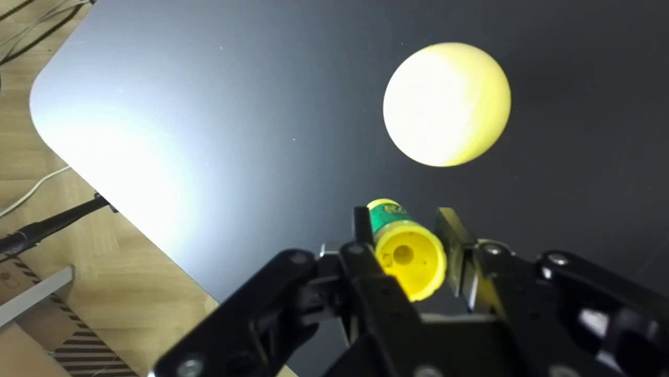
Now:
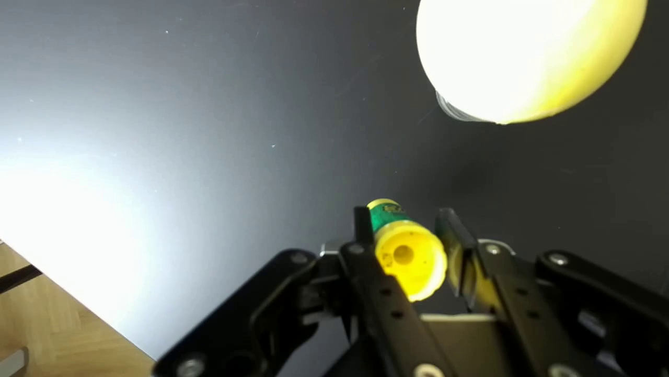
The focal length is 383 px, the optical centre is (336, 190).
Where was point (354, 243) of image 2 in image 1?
on the gripper
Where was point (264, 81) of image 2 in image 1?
[290, 89]
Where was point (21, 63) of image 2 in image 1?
[113, 61]
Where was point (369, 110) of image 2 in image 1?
[368, 118]
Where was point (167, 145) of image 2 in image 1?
[216, 131]
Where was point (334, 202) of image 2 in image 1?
[336, 184]
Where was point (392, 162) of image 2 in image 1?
[382, 158]
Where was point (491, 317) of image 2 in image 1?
on the gripper
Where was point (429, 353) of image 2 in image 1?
on the gripper
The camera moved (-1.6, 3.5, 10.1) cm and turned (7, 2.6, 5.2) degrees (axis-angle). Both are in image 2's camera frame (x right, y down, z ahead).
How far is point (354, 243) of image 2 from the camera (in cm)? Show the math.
Same point in image 1: it moves with the camera, so can't triangulate
Estimated depth ≈ 13.0 cm
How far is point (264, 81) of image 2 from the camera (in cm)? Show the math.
Same point in image 1: (290, 89)
Lens distortion: small
Without the rotation = (290, 89) rotated by (-7, -2.6, -5.2) degrees = (267, 142)
Parallax in y = 142 - 81 = 61 px
Pixels from centre = 142 - 190 = -48 px
Depth = (focal length · move down - pixels from centre · move ahead) / parallax = (383 · 3.5 - (-48) · 10.1) / 61 = (1340.5 - (-484.8)) / 61 = 1825.3 / 61 = 29.9 cm
